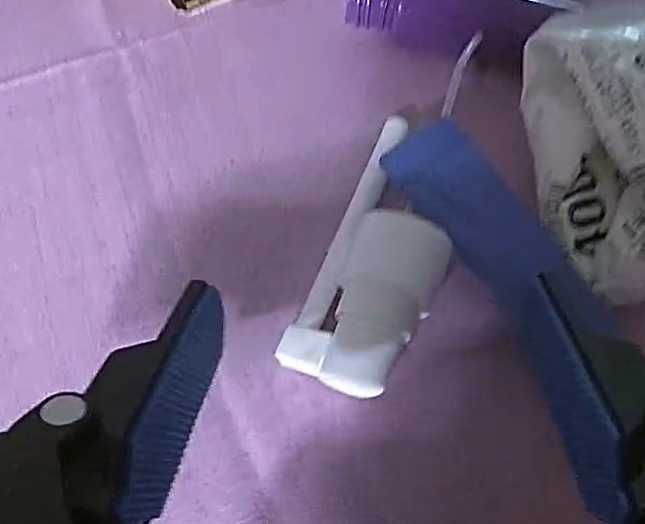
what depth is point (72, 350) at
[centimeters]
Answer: 13.3 centimetres.
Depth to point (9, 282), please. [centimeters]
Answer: 13.9 centimetres.
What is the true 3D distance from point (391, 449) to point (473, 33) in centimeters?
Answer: 11.9 centimetres.
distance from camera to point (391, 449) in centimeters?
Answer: 12.8 centimetres.
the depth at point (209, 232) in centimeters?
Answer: 15.0 centimetres.
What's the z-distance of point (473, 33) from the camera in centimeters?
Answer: 16.9 centimetres.
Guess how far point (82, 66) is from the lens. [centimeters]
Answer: 17.3 centimetres.
